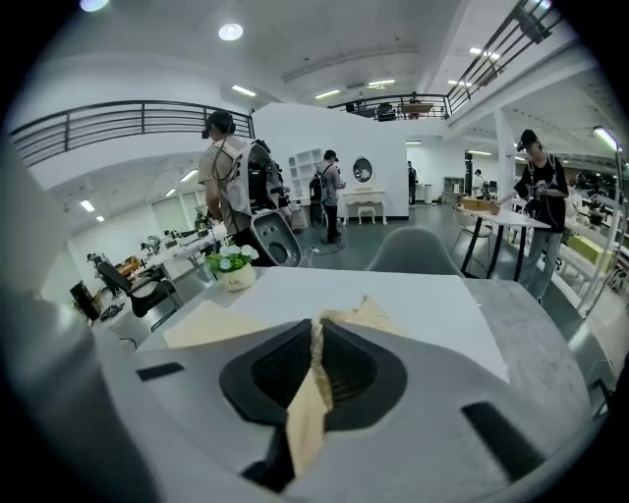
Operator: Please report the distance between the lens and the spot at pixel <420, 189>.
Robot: 420.5 centimeters or so.
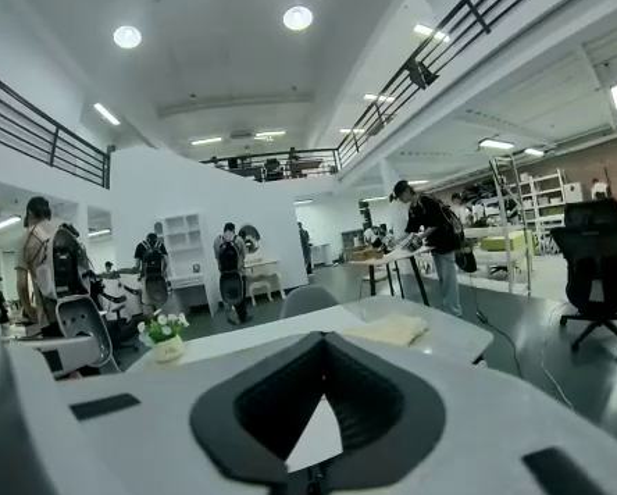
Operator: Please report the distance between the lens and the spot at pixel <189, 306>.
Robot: 382.4 centimeters or so.
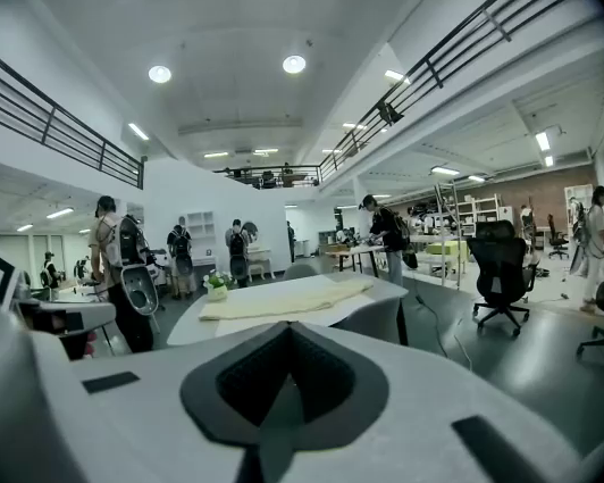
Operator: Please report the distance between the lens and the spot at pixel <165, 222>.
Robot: 359.7 centimeters or so.
